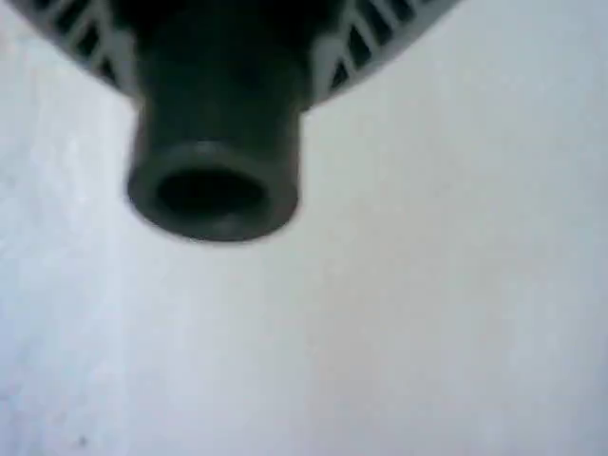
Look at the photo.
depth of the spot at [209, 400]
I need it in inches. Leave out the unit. 9.9
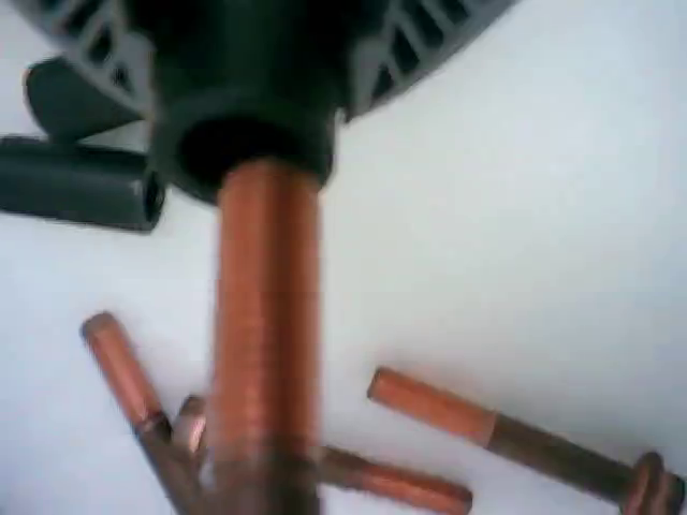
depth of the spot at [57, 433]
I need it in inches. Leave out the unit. 7.1
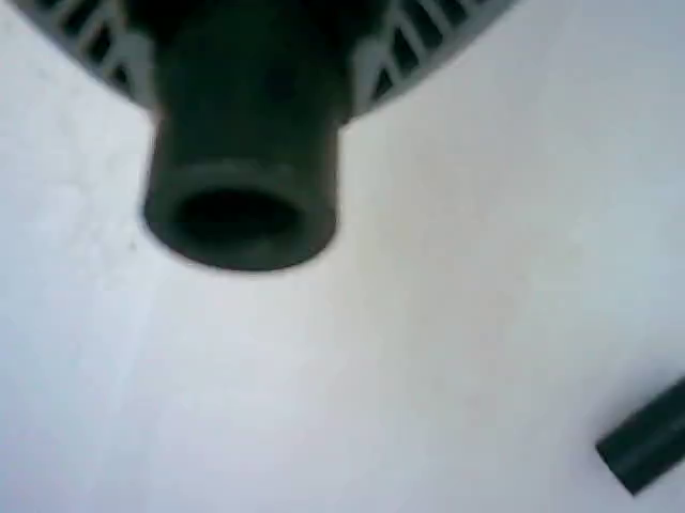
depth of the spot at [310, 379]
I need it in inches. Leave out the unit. 10.8
